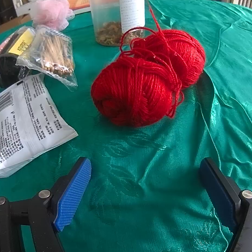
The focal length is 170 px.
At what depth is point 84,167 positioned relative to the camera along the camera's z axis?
104 mm

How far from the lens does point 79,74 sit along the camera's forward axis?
18.7 cm

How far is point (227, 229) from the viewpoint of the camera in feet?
0.258

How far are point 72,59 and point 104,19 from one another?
0.074 m

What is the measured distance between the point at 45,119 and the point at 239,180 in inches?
6.27

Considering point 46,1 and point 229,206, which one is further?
point 46,1

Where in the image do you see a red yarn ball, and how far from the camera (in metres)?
(145, 82), 0.100 metres

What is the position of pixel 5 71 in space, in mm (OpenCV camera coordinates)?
(-155, -65, 166)

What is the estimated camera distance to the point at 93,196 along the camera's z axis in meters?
0.106

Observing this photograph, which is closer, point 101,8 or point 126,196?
point 126,196

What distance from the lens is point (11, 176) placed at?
120mm

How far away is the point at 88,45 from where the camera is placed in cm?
22.9

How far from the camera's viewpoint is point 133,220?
9.4cm

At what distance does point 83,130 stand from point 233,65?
0.193 metres

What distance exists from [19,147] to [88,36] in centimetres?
21.3

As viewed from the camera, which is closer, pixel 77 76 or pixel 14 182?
pixel 14 182

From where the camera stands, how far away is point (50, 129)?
0.129m

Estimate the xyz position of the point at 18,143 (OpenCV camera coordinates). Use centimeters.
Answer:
(-9.0, 1.6, 12.1)
